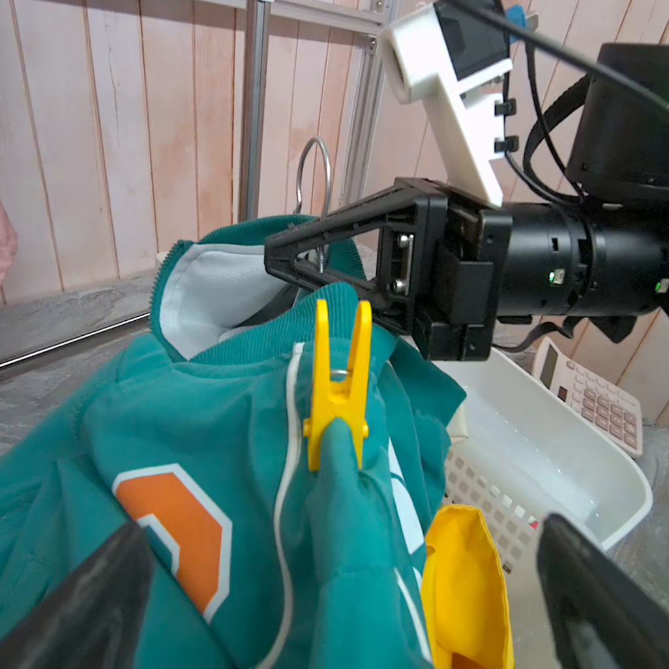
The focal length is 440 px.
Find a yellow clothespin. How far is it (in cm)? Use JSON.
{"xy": [340, 401], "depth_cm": 14.1}
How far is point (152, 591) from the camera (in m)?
0.152
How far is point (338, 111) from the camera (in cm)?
85.6
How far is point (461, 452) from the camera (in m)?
0.348
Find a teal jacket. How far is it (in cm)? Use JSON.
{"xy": [175, 447], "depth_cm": 17.7}
